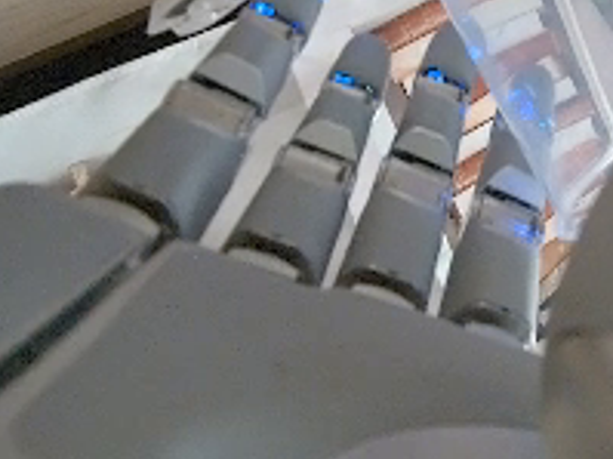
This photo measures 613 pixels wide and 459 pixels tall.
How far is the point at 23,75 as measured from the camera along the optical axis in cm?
45.2

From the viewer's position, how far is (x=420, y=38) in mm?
484

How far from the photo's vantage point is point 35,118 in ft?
1.462

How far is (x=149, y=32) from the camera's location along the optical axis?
0.462 metres

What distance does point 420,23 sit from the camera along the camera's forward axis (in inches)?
18.99
